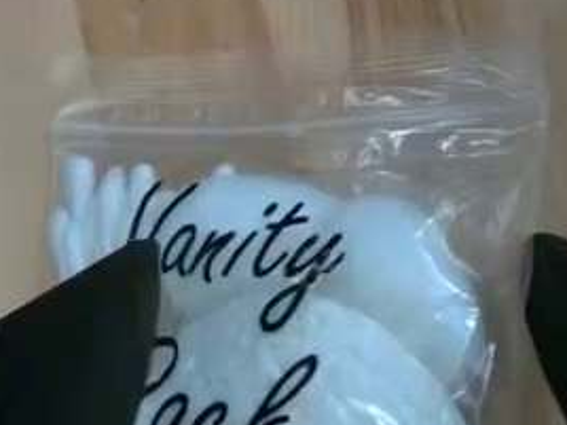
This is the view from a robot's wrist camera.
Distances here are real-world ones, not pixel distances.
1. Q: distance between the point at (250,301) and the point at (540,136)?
4.8cm
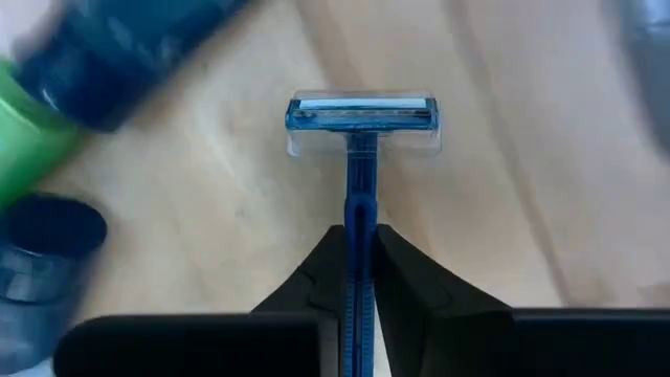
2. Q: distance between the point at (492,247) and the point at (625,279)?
4.8cm
